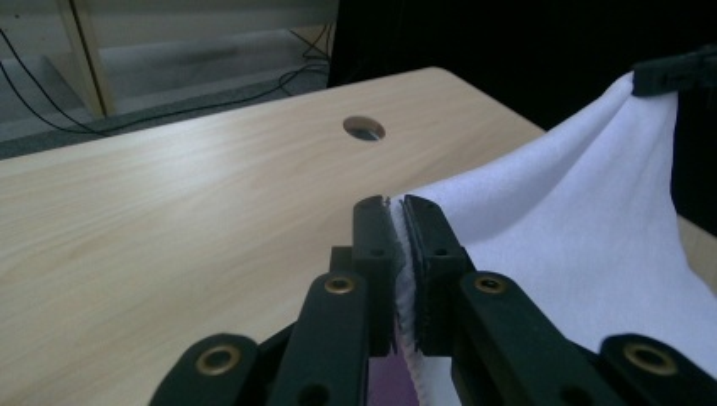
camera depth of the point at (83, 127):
120.8 cm.
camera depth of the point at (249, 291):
24.6 cm.
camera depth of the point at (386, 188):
35.3 cm.
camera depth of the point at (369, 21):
129.9 cm.
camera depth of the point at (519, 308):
6.2 cm.
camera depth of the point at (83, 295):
22.0 cm.
